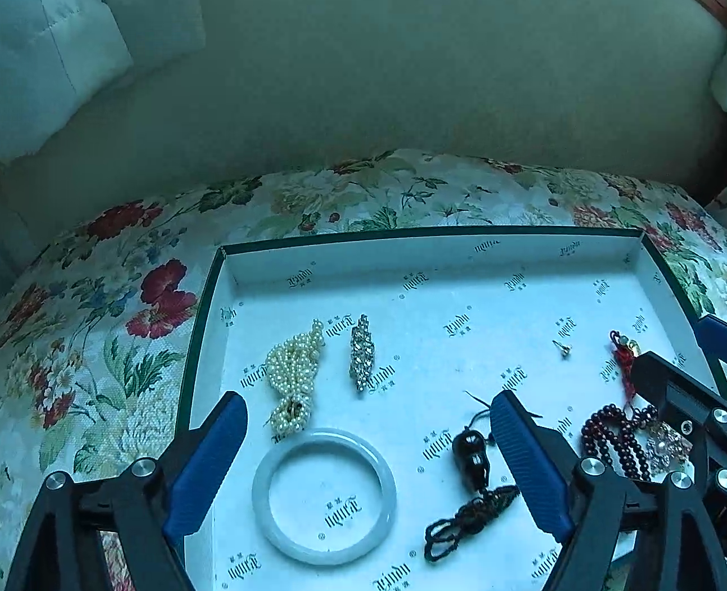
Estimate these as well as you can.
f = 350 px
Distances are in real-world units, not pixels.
direct distance point (366, 450)–point (77, 347): 239 mm
point (419, 481) range from camera: 152 mm
depth reading for point (366, 450): 155 mm
